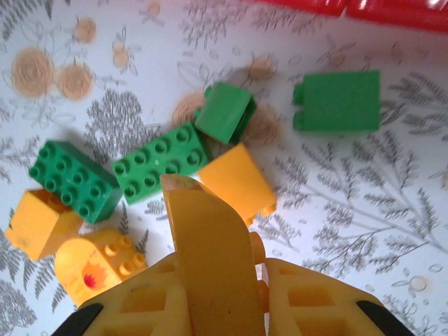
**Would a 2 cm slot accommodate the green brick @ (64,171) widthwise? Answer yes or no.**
No

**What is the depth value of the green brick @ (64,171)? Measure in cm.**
18.8 cm

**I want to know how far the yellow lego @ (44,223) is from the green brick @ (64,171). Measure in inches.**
1.5 in

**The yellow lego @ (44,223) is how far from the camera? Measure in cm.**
18.2 cm

